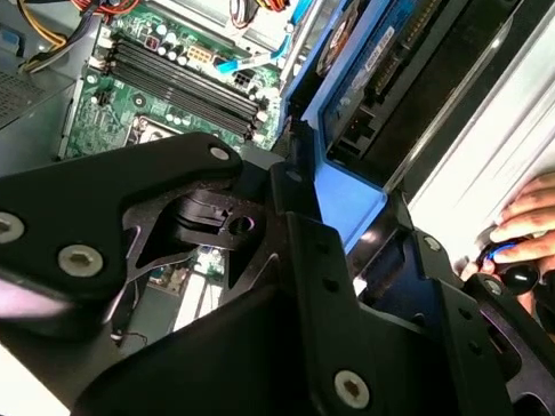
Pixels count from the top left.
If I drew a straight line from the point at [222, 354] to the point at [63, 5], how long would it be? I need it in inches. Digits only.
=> 16.0
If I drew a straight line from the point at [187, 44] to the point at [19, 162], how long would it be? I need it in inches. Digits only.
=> 6.6
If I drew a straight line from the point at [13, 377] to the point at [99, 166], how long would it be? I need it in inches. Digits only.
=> 1.5
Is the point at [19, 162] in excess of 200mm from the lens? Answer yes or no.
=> Yes.
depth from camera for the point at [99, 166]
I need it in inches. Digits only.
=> 3.4
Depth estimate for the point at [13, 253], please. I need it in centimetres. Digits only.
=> 6.4
